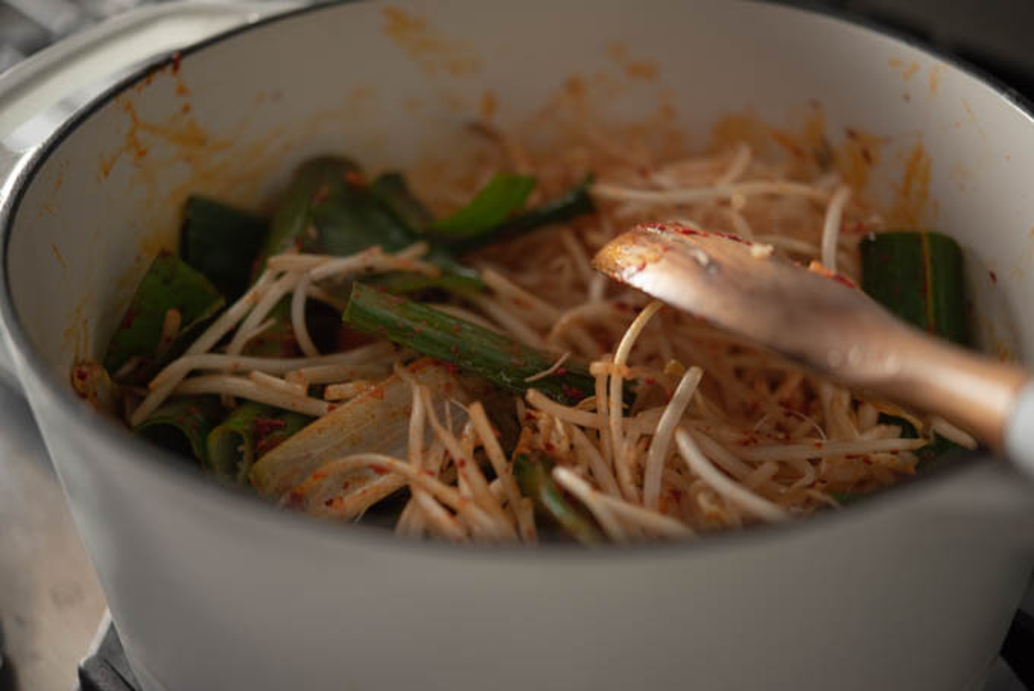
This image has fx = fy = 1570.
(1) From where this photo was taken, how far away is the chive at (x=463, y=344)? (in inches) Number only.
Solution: 13.1
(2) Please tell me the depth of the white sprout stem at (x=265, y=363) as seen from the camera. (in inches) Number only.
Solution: 13.4
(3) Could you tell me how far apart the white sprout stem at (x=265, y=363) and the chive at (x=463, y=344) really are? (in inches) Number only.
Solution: 1.7
